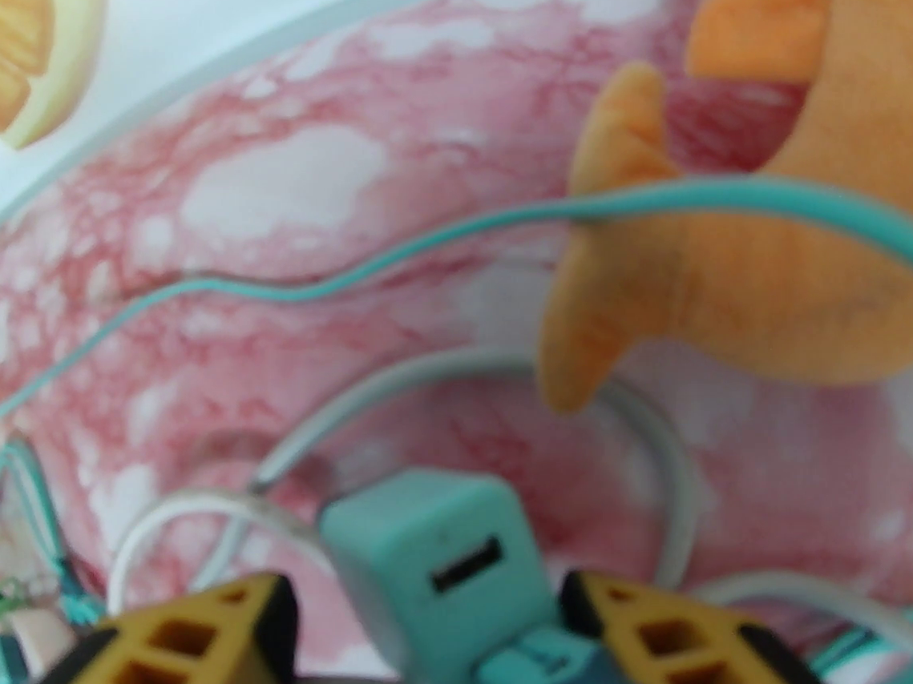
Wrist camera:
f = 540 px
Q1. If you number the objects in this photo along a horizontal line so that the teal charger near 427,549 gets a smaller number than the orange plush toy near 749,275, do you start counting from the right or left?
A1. left

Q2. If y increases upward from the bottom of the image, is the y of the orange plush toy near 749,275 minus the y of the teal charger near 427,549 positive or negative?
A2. positive

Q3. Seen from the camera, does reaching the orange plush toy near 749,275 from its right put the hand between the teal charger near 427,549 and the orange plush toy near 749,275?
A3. no

